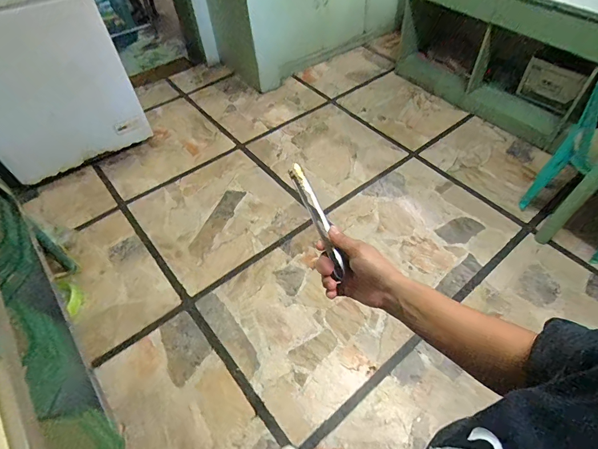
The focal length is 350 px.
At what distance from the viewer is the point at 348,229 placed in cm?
161.1

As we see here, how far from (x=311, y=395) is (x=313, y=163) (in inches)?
49.19

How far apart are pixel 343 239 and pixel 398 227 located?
48.59 inches

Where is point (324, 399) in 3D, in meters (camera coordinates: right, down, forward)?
(0.095, 0.624, 1.255)

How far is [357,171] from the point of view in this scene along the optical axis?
2006 millimetres

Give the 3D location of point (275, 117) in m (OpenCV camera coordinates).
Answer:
(-0.150, -0.698, 2.312)

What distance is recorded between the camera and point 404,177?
1843 millimetres

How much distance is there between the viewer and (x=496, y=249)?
1.523 metres

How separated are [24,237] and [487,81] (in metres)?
2.331

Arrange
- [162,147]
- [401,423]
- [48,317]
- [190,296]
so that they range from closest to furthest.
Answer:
[48,317]
[401,423]
[190,296]
[162,147]

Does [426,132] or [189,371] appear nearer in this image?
[189,371]

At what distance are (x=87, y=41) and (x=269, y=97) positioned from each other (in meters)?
1.011

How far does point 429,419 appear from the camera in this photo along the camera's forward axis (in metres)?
1.173

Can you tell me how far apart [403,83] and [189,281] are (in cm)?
193.8

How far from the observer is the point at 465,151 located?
6.302 ft

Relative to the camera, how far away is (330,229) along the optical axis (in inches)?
19.00

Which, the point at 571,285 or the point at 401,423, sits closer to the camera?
the point at 401,423

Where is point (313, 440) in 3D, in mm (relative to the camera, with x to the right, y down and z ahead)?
(51, 726, 1185)

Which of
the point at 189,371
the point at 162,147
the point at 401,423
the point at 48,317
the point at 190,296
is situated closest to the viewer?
the point at 48,317

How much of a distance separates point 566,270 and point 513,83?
1087 mm

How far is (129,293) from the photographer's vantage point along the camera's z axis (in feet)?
5.238

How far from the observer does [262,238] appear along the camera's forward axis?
1.694 meters

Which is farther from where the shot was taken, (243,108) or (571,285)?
(243,108)
